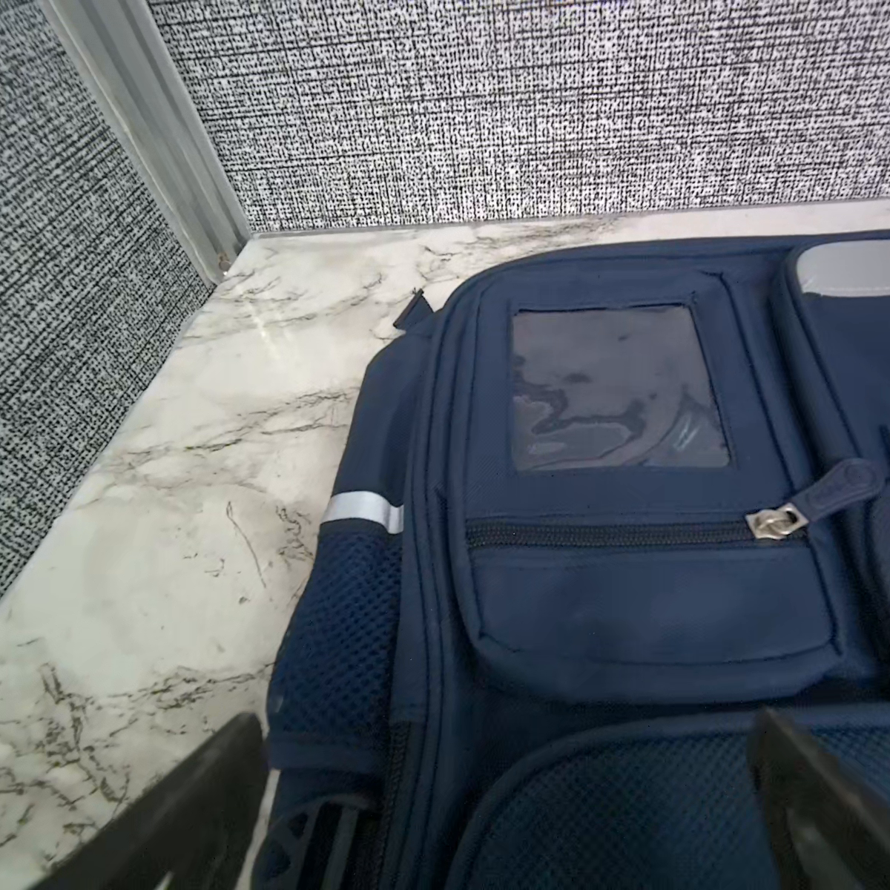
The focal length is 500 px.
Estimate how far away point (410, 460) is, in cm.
19.0
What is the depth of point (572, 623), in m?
0.149
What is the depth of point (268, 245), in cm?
39.8
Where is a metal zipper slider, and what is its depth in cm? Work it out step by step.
Location: (853, 480)
Edge pixels: (750, 528), (880, 468)
Size in the image = sqrt((880 - 750)^2 + (528 - 468)^2) = 143 px
True size: about 4.6 cm
Distance = focal length * true size / size in the image = 500 * 4.6 / 143 = 16.1 cm
